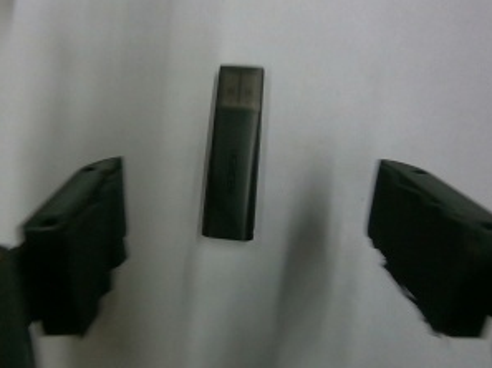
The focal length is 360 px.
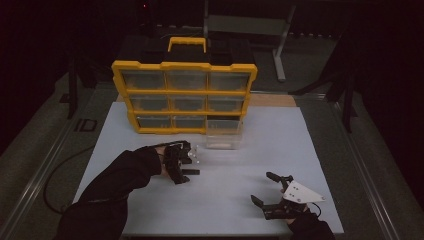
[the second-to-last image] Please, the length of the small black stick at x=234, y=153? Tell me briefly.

I'd guess 0.061 metres.

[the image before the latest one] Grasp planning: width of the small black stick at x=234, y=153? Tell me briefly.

0.017 metres

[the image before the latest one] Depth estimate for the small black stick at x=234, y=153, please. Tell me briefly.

Close to 0.126 metres.

